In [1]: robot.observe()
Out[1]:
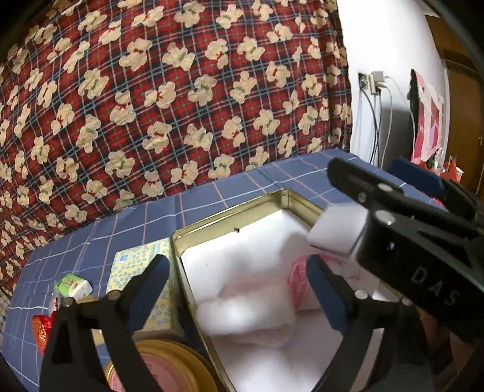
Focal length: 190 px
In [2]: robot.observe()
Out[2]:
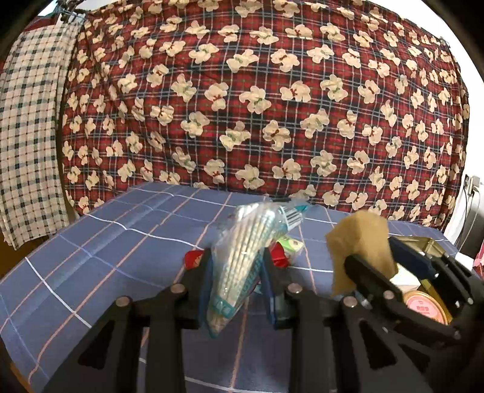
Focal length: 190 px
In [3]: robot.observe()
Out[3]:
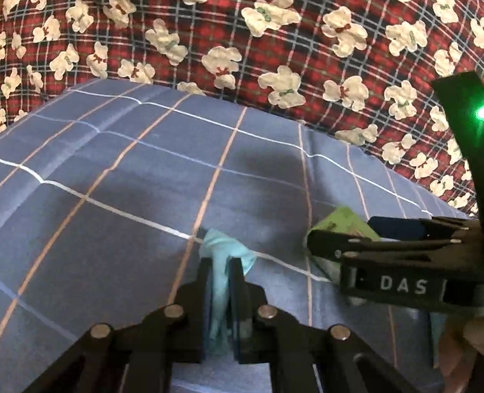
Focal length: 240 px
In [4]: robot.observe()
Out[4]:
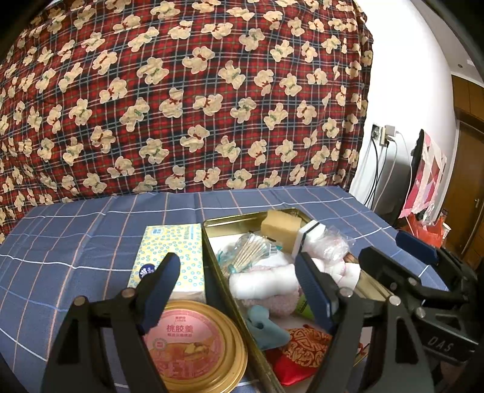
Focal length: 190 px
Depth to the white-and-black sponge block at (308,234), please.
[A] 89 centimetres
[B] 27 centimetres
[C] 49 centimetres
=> [B] 27 centimetres
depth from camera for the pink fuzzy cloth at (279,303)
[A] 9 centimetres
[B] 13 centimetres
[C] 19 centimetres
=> [C] 19 centimetres
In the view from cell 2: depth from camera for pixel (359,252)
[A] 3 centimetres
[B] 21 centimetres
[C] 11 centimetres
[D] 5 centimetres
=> [C] 11 centimetres
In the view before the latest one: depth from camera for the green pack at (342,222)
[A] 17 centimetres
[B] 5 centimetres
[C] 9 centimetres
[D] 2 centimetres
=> [A] 17 centimetres
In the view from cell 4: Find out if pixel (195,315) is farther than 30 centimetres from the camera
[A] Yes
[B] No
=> [B] No
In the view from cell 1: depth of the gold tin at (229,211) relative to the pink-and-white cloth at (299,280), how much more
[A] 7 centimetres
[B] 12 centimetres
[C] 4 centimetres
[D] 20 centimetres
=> [B] 12 centimetres
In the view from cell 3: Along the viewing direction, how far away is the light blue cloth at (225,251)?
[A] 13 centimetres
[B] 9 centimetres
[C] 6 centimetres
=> [A] 13 centimetres
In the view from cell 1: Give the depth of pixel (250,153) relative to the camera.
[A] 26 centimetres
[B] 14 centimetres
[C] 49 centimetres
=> [C] 49 centimetres
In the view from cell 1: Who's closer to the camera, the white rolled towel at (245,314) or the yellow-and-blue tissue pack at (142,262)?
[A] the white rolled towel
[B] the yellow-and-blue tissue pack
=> [A] the white rolled towel
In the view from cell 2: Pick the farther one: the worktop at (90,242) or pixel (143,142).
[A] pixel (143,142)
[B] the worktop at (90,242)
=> [A] pixel (143,142)
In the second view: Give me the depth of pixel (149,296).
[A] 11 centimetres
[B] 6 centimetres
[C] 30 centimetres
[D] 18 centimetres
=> [D] 18 centimetres
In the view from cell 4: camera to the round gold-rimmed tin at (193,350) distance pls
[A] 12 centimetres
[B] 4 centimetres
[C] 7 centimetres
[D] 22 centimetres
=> [A] 12 centimetres
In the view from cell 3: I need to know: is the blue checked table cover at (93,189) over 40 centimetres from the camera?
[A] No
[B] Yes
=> [A] No
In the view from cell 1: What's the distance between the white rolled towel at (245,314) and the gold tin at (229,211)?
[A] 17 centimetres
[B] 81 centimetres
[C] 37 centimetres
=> [A] 17 centimetres
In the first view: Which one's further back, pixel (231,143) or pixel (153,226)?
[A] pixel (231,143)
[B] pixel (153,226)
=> [A] pixel (231,143)
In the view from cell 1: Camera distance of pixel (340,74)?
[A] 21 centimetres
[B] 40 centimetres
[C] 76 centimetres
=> [B] 40 centimetres
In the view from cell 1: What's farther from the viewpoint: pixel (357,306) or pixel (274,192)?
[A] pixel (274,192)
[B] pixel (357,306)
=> [A] pixel (274,192)
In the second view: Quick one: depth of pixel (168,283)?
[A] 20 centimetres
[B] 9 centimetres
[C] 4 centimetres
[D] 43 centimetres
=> [A] 20 centimetres
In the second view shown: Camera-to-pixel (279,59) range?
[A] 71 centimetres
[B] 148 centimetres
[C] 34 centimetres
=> [C] 34 centimetres
